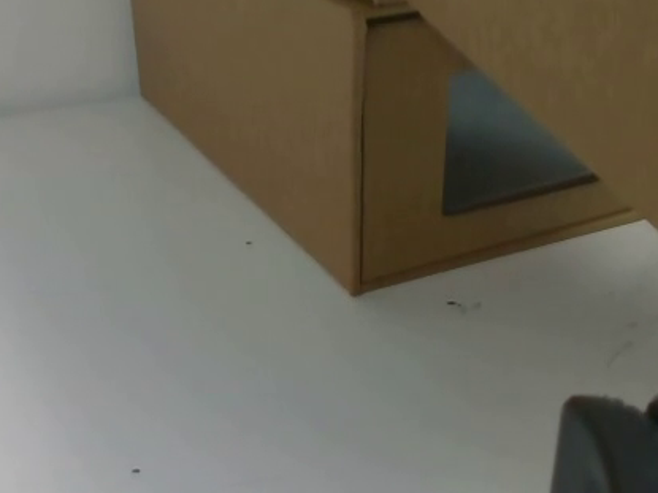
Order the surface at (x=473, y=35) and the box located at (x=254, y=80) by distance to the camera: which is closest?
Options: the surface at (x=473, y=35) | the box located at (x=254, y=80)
the surface at (x=473, y=35)
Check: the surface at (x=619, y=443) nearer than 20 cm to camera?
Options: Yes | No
Yes
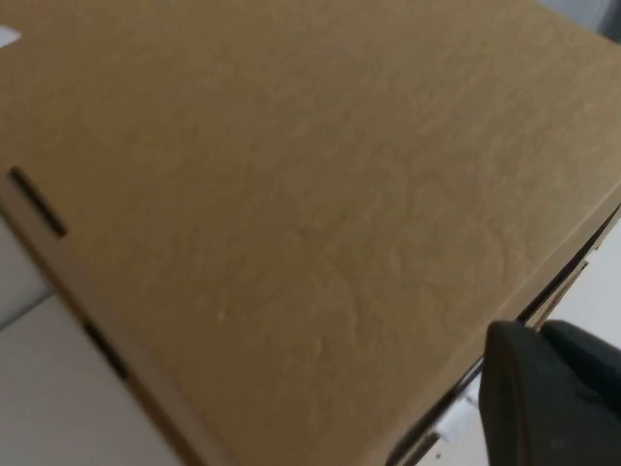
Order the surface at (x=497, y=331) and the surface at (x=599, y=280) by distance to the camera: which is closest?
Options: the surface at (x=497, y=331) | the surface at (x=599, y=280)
the surface at (x=497, y=331)
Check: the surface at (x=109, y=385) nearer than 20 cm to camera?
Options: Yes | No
No
